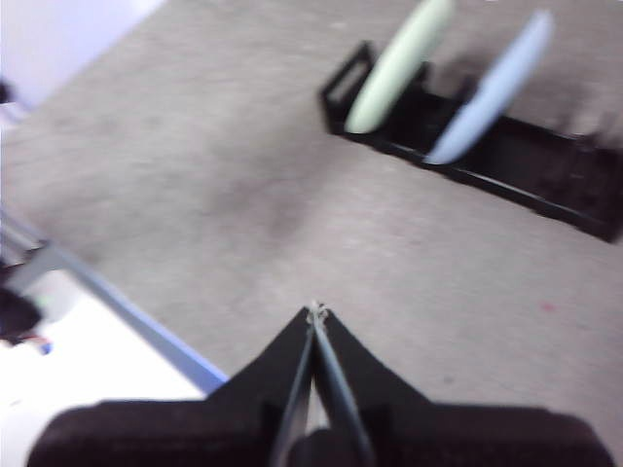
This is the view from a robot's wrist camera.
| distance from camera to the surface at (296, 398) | 90 mm |
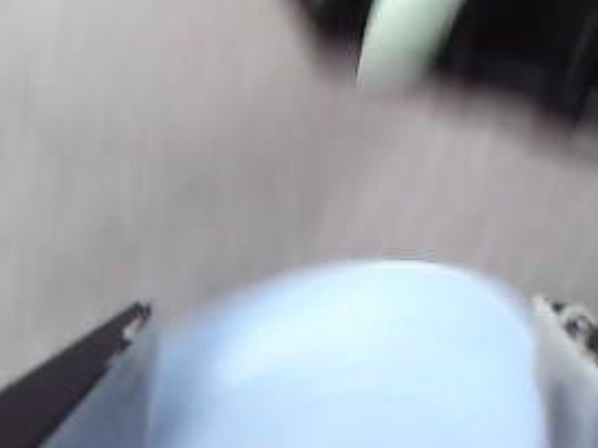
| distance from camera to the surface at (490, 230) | 501 mm |
